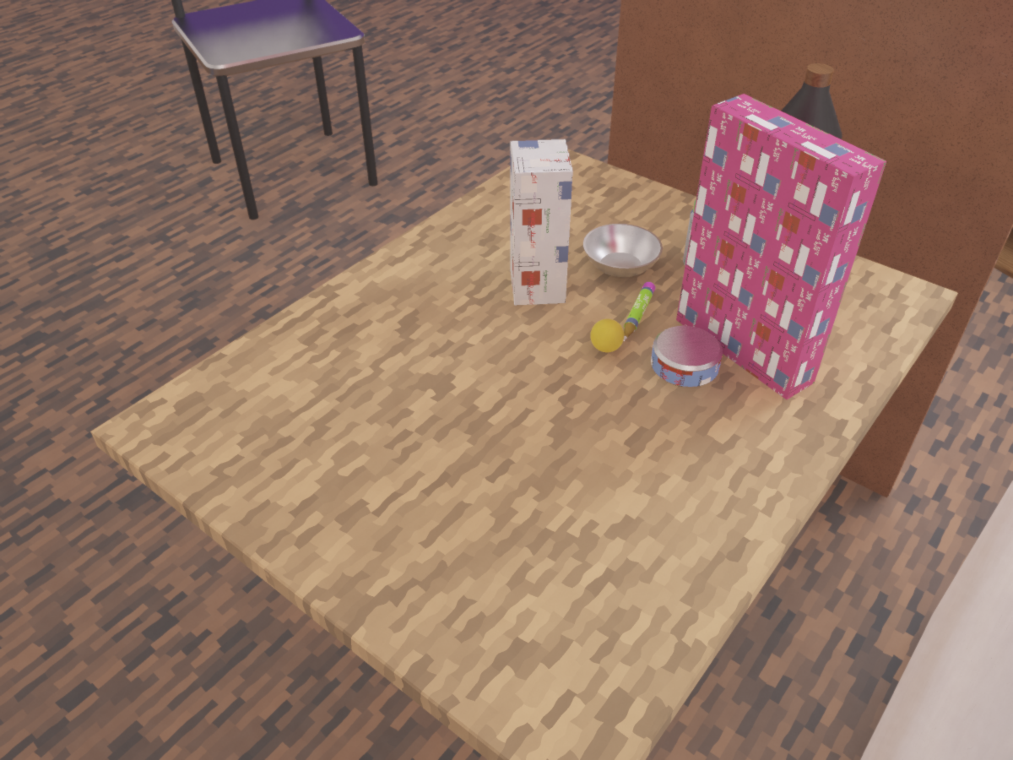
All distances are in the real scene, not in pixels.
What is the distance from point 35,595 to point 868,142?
65.57 inches

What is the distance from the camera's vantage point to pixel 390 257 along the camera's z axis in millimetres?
1276

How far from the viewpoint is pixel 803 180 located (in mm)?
900

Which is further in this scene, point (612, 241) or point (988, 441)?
point (988, 441)

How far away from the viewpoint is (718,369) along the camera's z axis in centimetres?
107.8

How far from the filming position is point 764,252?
986mm

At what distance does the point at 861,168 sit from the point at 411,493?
1.867 feet

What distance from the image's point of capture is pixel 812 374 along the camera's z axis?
1058 millimetres

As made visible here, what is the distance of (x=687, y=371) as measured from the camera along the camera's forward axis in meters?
1.049

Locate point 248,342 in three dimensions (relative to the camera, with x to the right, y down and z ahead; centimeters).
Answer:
(-33.6, -4.9, 113.7)

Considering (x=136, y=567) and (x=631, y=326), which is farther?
(x=136, y=567)

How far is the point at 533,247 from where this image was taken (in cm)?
113.0

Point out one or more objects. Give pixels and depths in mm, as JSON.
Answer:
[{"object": "box", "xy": [774, 239], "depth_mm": 966}, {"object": "ball", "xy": [607, 335], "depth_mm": 1090}]

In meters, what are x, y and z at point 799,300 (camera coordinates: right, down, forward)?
(0.326, -0.089, 0.972)

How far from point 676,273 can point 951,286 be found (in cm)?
53.8

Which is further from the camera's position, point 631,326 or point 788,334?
point 631,326

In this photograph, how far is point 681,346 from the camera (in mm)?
1075

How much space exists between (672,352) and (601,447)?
0.161 meters
